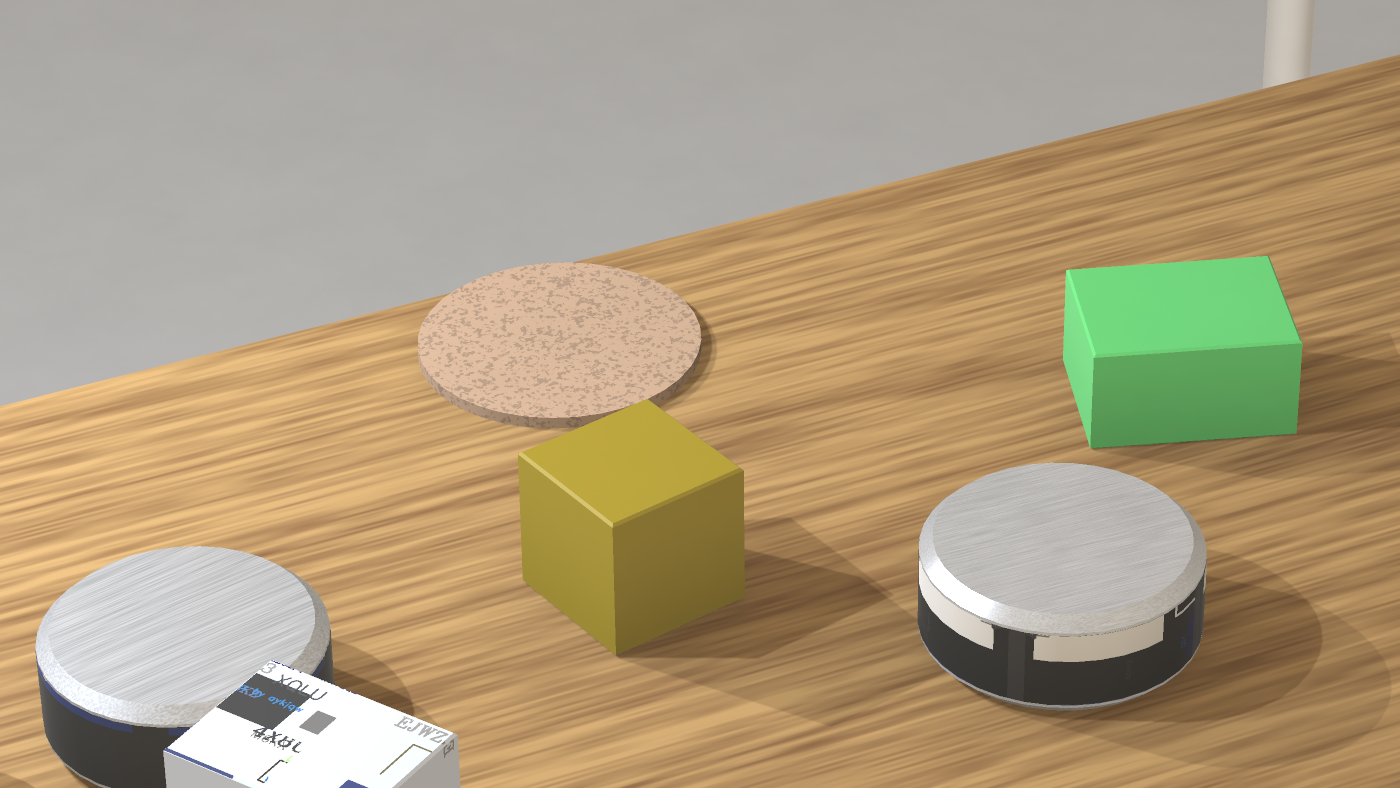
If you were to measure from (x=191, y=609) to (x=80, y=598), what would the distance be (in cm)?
3.3

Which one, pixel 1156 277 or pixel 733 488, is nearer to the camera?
pixel 733 488

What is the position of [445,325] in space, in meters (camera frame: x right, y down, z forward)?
(-0.083, -0.022, 1.607)

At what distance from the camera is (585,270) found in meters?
1.63

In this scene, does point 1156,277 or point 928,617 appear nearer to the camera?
point 928,617

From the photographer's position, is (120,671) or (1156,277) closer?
(120,671)

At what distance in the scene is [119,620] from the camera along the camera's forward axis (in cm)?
142.2

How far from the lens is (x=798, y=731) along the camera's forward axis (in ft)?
4.70

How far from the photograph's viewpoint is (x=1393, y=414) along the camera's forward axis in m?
1.56

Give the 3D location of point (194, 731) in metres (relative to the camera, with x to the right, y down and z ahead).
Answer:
(-0.134, 0.089, 1.299)

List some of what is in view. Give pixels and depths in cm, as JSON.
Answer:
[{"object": "block", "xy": [632, 526], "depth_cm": 144.1}, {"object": "coaster", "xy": [558, 344], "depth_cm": 159.7}]

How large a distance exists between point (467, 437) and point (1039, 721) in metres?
0.23

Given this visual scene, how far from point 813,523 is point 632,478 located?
3.34 inches

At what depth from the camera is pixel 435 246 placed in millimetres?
3139

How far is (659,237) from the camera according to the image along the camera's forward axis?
314.5 centimetres

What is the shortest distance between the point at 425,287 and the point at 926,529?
65.40 inches

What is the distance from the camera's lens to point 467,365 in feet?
5.21

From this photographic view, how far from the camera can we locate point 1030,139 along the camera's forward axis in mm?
3240
